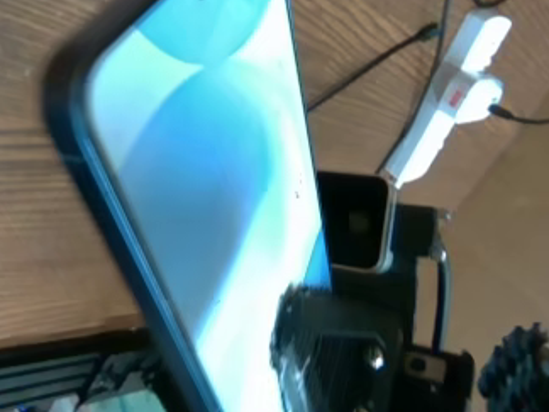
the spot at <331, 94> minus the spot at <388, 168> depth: -6.9 inches
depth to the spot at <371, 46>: 19.4 inches
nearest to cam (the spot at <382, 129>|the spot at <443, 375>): the spot at <443, 375>
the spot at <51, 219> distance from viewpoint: 14.6 inches
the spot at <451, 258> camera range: 37.9 inches
